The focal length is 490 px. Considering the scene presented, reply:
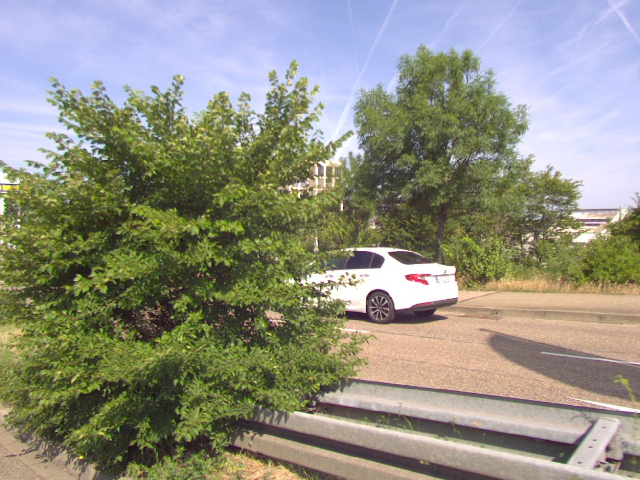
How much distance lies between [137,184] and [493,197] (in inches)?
494

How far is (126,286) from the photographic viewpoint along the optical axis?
4024 millimetres

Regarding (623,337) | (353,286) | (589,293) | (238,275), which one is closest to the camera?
(238,275)

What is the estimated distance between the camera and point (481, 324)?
9089 mm

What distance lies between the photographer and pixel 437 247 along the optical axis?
944cm

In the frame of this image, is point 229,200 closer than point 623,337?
Yes

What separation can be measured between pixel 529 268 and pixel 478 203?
2490 millimetres

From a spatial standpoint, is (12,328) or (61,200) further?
(12,328)

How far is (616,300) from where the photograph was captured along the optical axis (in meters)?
10.2

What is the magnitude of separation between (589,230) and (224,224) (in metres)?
27.8

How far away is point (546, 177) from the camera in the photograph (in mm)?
25865

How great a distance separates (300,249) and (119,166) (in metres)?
1.33

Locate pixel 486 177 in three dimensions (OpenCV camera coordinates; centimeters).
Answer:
(477, -175, 1393)

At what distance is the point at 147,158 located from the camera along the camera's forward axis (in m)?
3.83

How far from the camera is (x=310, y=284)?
3.93 metres

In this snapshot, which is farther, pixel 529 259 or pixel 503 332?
pixel 529 259

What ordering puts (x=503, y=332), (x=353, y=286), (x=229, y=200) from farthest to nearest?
(x=503, y=332), (x=353, y=286), (x=229, y=200)

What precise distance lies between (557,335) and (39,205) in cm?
734

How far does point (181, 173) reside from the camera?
3.76 meters

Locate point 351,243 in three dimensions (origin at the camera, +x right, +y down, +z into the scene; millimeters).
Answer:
(240, 29, 3771)

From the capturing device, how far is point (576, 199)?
85.7 feet

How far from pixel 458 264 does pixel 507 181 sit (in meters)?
7.34

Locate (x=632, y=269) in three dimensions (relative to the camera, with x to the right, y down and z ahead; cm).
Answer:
(754, 69, 1158)
